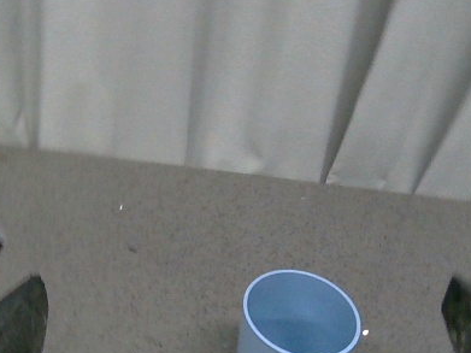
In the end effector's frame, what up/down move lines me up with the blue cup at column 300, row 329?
Move 0.213 m down.
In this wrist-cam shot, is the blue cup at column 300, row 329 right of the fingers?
Yes.
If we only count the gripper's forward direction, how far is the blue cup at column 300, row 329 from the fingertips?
0.196 m ahead.
